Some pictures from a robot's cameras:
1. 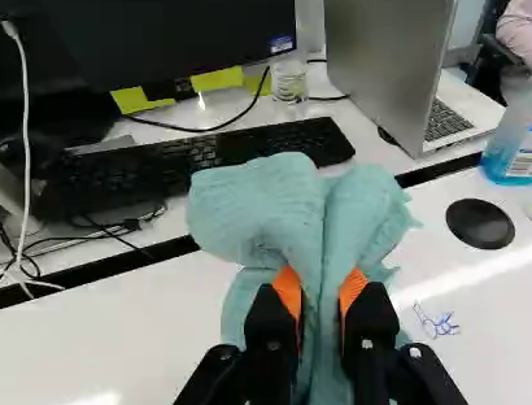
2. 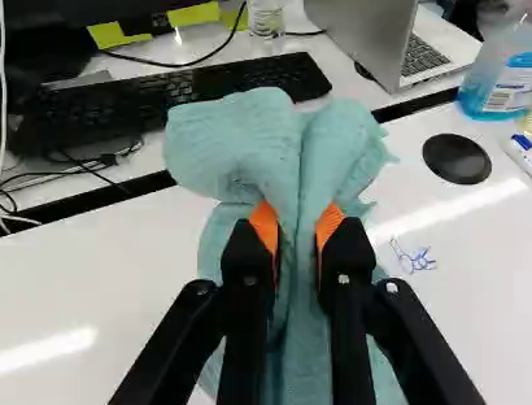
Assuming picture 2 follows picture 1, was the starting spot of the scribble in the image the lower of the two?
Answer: Yes
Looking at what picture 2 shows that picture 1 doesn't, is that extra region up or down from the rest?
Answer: Down
